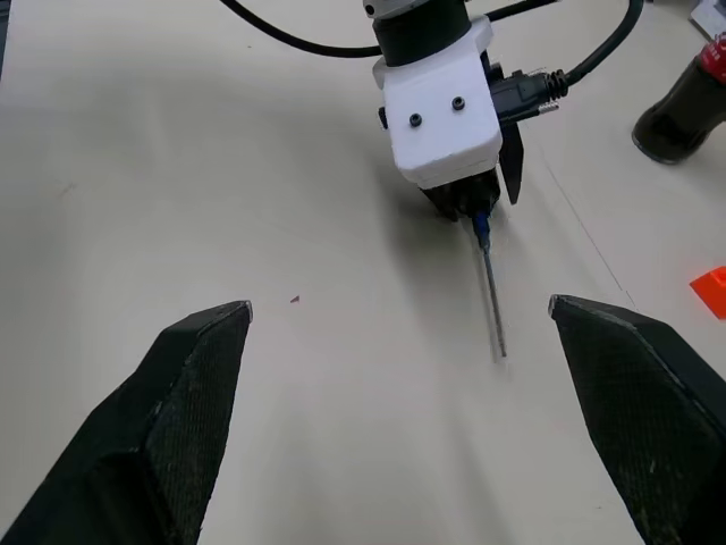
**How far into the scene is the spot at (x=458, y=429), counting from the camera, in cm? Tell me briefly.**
24.7 cm or so.

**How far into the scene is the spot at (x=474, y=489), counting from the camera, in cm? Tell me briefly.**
23.3 cm or so.

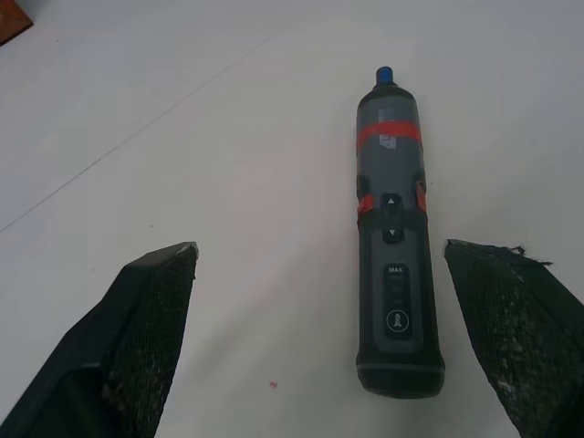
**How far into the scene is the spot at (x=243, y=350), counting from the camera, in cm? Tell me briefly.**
16.2 cm or so.

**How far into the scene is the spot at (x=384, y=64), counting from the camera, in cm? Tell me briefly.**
23.5 cm or so.

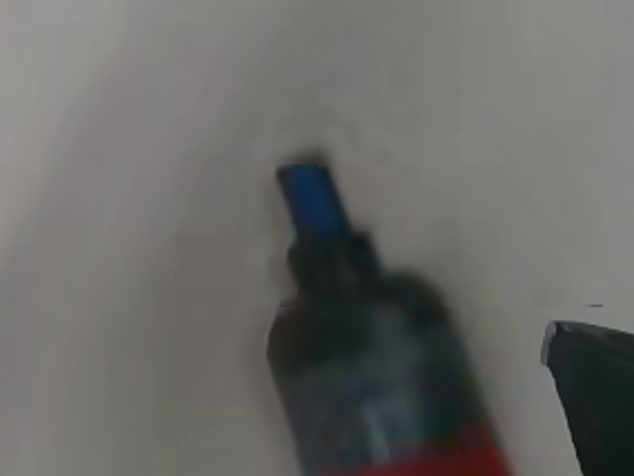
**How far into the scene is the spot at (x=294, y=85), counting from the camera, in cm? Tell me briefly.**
18.7 cm or so.

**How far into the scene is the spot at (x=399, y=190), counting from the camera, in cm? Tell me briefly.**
18.2 cm or so.

